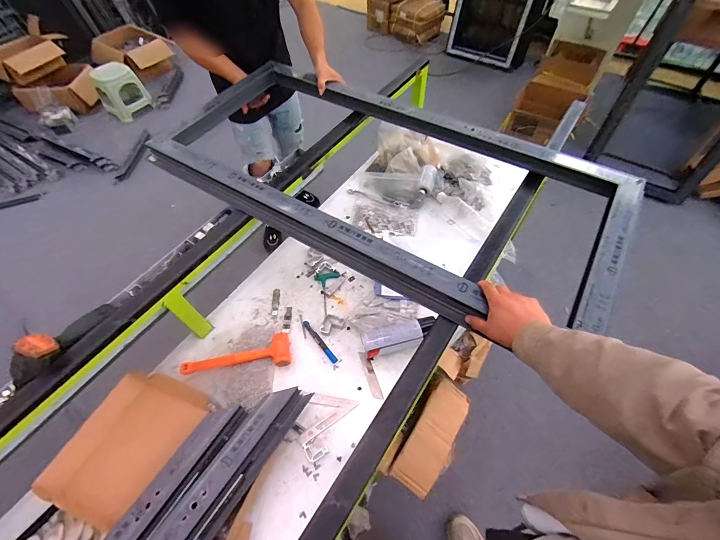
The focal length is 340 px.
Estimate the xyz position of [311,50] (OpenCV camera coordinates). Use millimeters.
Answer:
(-158, -713, 1098)

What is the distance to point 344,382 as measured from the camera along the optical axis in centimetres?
85.9

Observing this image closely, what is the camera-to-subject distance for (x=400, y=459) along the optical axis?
107.0 cm

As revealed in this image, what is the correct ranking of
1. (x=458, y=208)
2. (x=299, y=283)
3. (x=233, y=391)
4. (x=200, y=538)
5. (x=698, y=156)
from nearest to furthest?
(x=200, y=538) → (x=233, y=391) → (x=299, y=283) → (x=458, y=208) → (x=698, y=156)

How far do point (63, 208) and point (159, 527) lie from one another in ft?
7.189

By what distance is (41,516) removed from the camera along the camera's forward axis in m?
0.786

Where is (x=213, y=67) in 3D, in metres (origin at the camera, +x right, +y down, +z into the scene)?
(-0.504, -0.695, 1.162)

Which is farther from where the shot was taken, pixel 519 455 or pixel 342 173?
pixel 342 173

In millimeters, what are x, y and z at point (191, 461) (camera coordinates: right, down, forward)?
(-324, 368, 651)

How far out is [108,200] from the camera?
2093mm

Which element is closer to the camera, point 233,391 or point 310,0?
point 233,391

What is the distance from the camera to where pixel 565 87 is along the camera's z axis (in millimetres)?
2305

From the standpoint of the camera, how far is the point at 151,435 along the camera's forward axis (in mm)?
713

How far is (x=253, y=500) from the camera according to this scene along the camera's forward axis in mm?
731

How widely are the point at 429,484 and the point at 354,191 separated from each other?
101.6 centimetres

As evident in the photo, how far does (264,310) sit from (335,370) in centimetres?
27.4

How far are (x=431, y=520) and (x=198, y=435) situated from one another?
956mm

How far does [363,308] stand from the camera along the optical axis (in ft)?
3.180

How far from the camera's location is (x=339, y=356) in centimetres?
89.0

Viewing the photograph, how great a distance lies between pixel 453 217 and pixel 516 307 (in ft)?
1.968

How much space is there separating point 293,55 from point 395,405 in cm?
128.6

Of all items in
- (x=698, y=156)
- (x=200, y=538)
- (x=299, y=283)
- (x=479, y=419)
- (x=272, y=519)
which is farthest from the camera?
(x=698, y=156)

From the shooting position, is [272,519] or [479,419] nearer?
[272,519]
